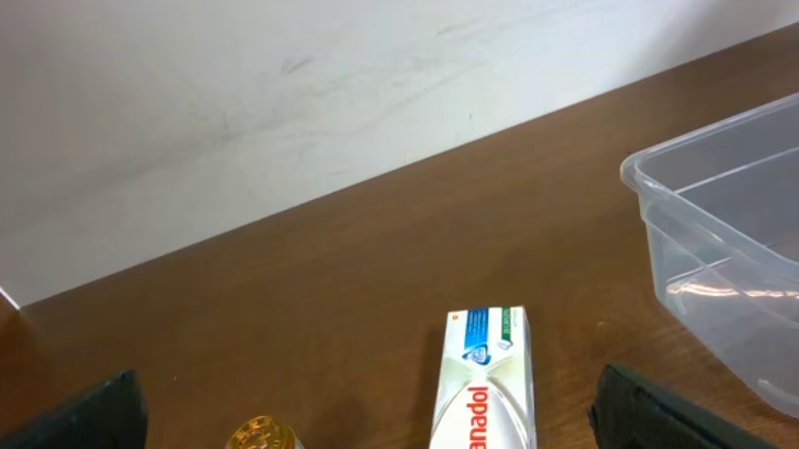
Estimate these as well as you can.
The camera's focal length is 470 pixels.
If the gripper were to line up with the box at <481, 439>, would it shift left or right?
Right

If I wanted my jaws lined up with the container at <730, 183>, how far would I slide sideways (cm)?
Right by 22 centimetres

Quick check: fingertips to the box at <481, 439>, along the approach axis, how far (cm)?
9 centimetres

